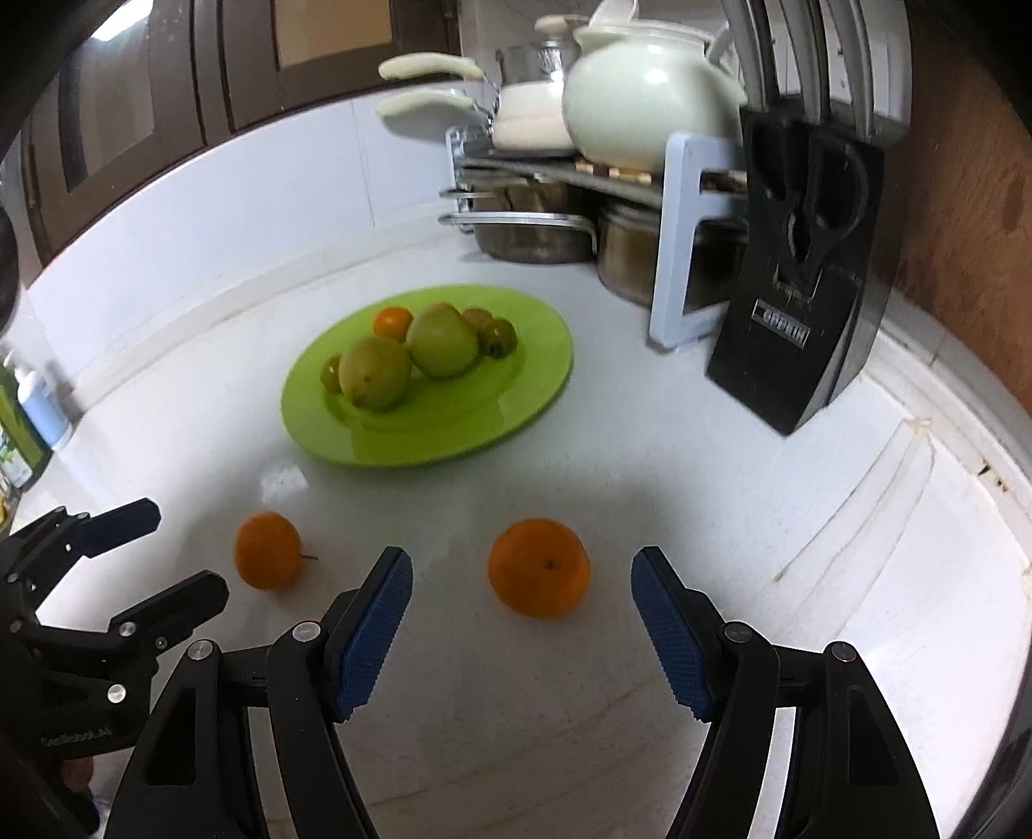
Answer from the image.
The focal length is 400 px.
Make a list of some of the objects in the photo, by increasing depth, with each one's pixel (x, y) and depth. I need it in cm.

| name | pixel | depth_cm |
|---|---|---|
| white dish rack | [682, 202] | 19.6 |
| black knife block | [791, 339] | 19.6 |
| small green fruit | [375, 374] | 22.7 |
| green oval plate | [435, 421] | 24.5 |
| small green fruit | [329, 375] | 26.1 |
| small green fruit | [499, 339] | 27.5 |
| small green fruit | [478, 318] | 29.0 |
| stainless steel pot | [629, 233] | 30.2 |
| stainless steel pot | [512, 218] | 35.9 |

